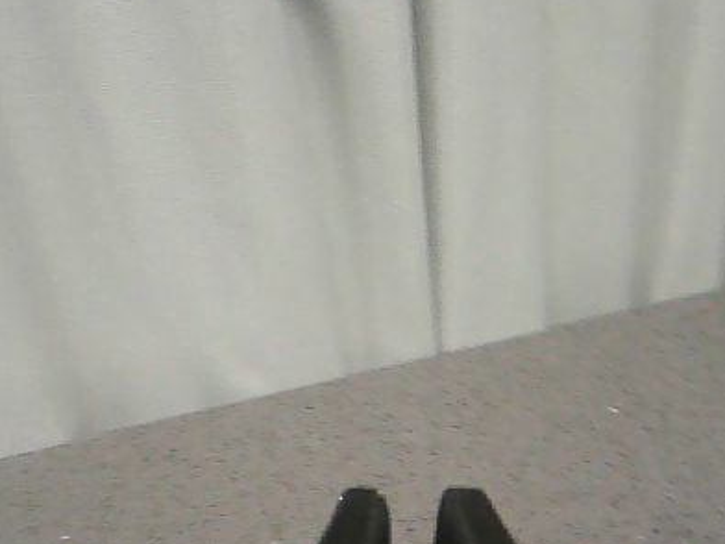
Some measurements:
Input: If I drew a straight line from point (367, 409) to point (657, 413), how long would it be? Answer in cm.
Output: 19.5 centimeters
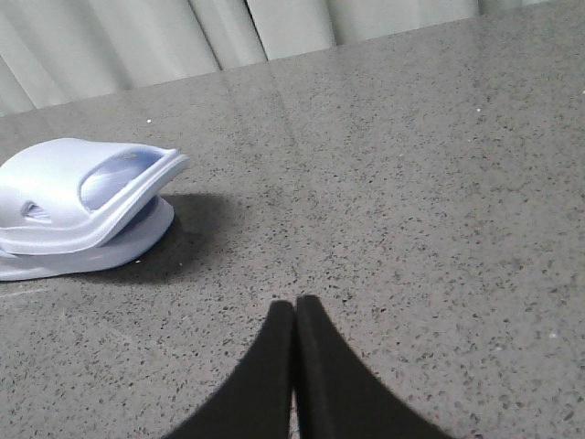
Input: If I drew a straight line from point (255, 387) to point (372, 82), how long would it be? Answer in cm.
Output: 42.0 centimeters
